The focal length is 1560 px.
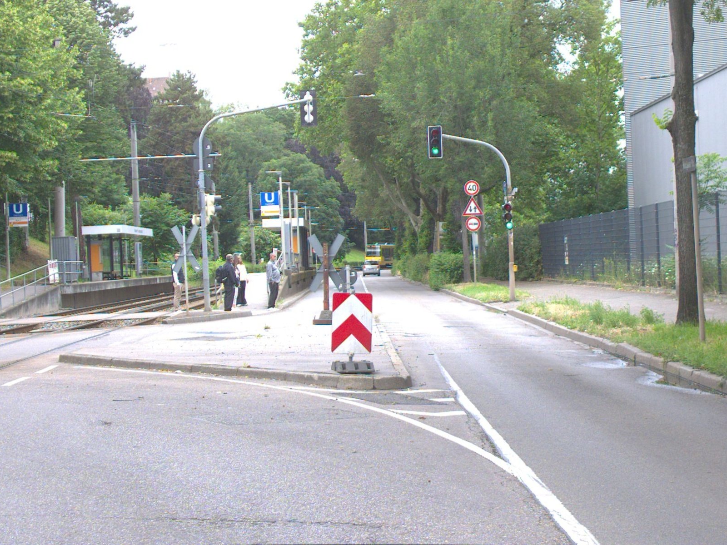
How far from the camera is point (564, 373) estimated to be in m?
21.1

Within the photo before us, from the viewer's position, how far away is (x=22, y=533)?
8.71 meters

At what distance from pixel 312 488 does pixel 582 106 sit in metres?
67.2

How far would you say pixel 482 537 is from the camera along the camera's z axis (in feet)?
28.7

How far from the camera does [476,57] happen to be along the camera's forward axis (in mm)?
63232

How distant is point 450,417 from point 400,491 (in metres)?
4.89

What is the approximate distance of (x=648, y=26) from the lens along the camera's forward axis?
220 feet

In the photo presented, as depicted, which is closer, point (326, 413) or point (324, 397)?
point (326, 413)

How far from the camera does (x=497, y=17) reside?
64942mm

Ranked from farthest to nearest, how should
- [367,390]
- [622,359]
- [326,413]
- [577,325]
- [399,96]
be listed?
[399,96]
[577,325]
[622,359]
[367,390]
[326,413]

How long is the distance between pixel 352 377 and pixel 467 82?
45.4 meters

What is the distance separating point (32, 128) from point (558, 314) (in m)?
26.6

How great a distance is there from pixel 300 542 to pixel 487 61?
5578cm

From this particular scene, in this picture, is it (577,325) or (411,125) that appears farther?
(411,125)

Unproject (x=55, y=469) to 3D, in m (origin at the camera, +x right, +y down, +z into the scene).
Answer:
(-2.25, 1.43, 11.36)

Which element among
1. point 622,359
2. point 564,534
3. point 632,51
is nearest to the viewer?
point 564,534

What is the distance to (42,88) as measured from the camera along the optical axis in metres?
54.7

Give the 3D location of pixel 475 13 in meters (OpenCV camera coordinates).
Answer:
(4.68, -10.73, 64.90)

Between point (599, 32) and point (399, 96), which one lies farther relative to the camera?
point (599, 32)

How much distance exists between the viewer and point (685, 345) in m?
22.3

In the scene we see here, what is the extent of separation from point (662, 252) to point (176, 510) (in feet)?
126

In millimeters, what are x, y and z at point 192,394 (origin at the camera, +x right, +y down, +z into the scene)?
(-1943, 1375, 17663)

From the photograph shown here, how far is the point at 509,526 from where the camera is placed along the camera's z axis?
9.19 m
